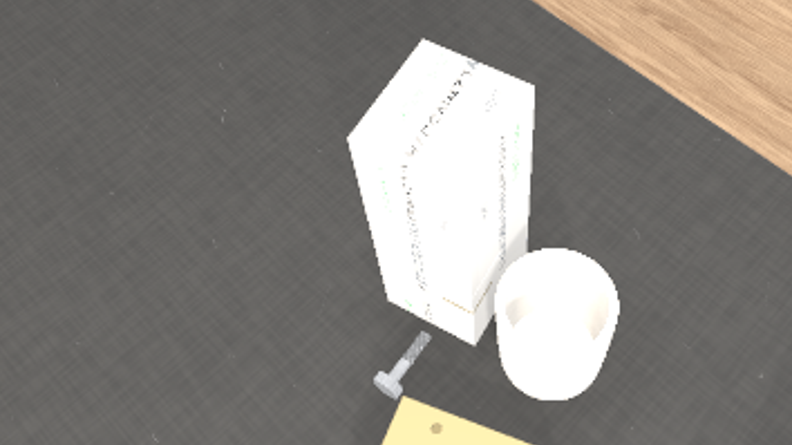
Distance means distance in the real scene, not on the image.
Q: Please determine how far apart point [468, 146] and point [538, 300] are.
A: 0.140m
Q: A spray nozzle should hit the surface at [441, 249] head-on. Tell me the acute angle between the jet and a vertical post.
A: 90 degrees
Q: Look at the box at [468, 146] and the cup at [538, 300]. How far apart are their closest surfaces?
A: 0.007m
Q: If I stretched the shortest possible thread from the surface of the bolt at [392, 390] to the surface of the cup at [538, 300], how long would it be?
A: 0.034m
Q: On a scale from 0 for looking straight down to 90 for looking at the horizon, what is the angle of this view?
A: 29 degrees
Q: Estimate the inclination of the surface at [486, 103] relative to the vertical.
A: 90 degrees
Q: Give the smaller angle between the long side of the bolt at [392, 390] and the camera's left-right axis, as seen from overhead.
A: 53 degrees
